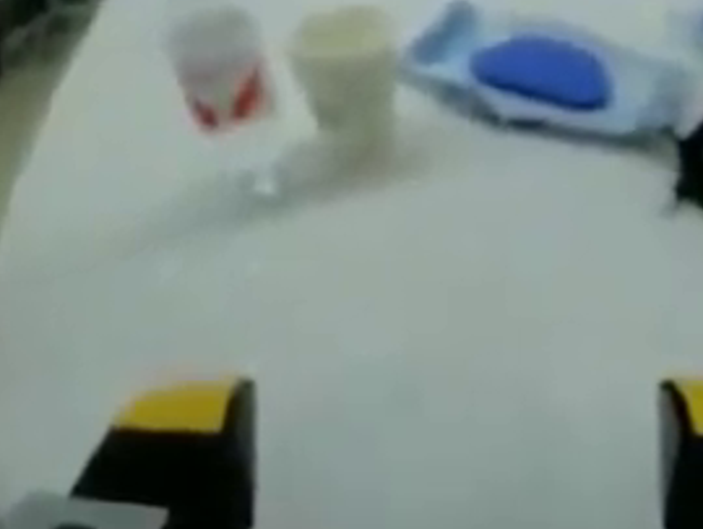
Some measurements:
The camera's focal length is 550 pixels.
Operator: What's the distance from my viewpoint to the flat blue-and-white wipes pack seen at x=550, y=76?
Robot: Roughly 362 millimetres.
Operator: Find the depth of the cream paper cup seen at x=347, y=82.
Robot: Estimated at 311 millimetres.
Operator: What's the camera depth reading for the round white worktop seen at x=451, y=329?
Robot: It's 273 millimetres away.
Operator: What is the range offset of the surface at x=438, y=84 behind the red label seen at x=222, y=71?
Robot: About 106 millimetres further away.
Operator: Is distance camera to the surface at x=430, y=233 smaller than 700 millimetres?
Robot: Yes.
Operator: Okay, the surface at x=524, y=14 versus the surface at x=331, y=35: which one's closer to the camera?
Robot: Looks like the surface at x=331, y=35.
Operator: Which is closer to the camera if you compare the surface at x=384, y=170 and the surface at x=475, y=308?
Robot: The surface at x=475, y=308 sits closer.
